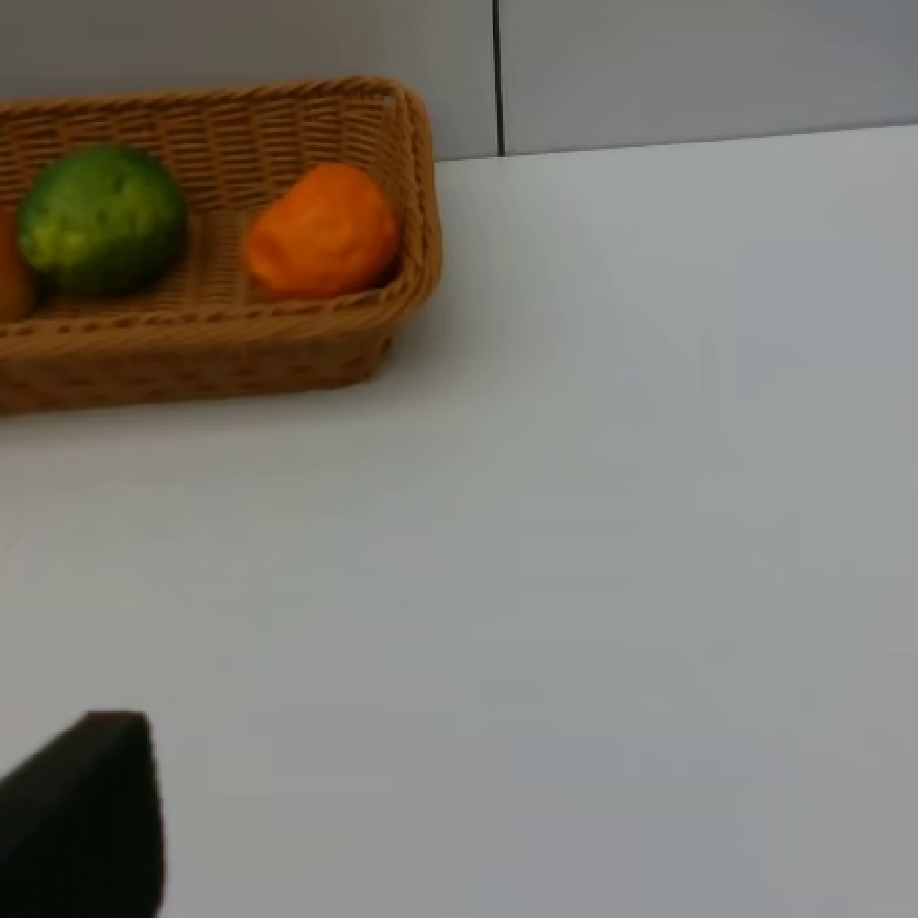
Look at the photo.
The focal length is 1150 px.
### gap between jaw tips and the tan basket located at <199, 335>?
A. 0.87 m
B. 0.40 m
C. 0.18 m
B

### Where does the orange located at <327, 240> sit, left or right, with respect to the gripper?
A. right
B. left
B

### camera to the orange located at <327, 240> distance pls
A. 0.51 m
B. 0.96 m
A

